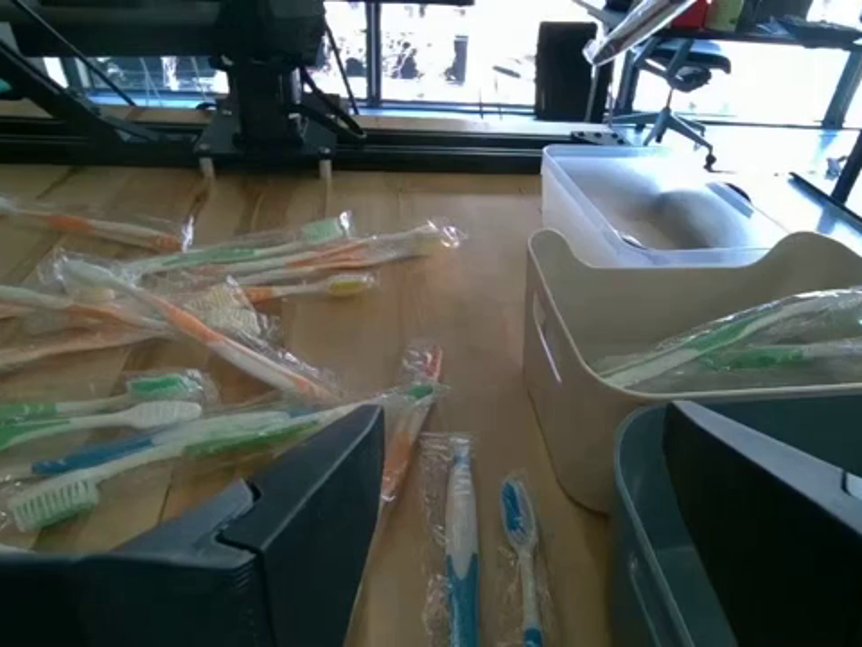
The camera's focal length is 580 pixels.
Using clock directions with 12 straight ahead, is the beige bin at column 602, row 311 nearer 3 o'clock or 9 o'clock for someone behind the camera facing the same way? 3 o'clock
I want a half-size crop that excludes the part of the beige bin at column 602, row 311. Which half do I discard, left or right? right
